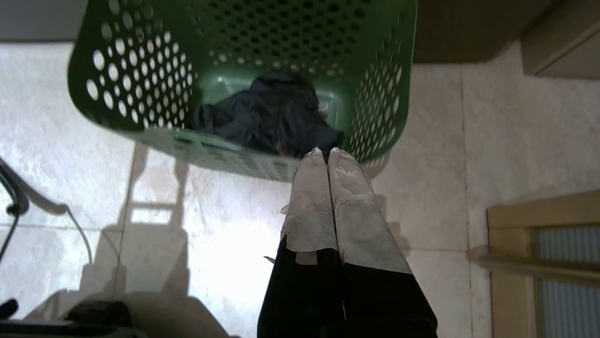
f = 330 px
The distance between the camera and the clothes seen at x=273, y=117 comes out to 56.7 cm.
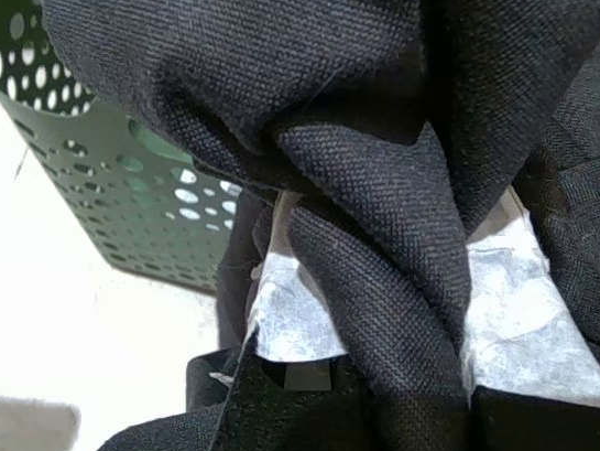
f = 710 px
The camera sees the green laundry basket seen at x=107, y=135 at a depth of 47.3 cm.
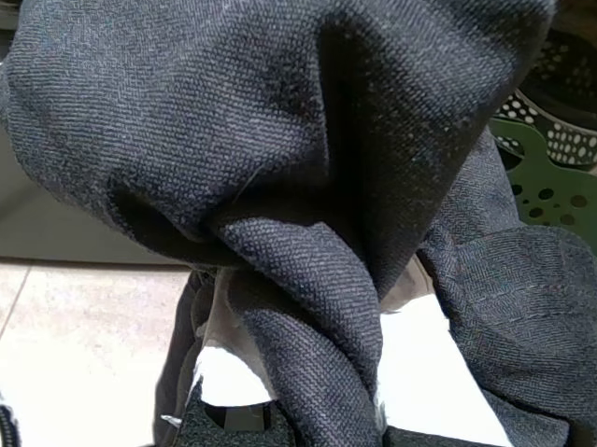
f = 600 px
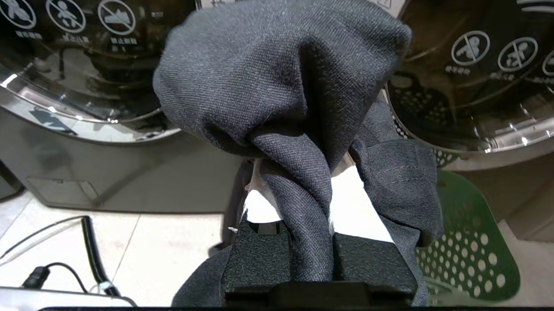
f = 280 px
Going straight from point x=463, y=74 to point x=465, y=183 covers 23.8 cm.
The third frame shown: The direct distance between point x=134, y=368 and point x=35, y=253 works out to 24.6 cm.
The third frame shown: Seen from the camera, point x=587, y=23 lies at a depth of 64.6 cm.
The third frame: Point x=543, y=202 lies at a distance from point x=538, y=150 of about 7.7 cm.
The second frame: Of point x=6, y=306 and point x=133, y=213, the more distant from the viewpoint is point x=6, y=306.
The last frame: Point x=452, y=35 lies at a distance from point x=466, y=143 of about 23.5 cm.
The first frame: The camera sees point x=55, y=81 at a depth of 67.4 cm.
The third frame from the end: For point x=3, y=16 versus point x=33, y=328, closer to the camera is point x=3, y=16.
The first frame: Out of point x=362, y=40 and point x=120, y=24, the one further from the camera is point x=362, y=40.
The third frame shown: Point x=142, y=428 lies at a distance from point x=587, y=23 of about 68.7 cm.
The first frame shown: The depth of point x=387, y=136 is 39.4 cm.
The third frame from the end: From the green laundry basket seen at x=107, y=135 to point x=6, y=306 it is 32.4 cm.
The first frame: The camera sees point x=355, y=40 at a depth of 52.3 cm.
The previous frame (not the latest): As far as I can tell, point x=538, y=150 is 72.6 cm from the camera.
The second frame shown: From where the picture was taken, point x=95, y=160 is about 51.2 cm away.
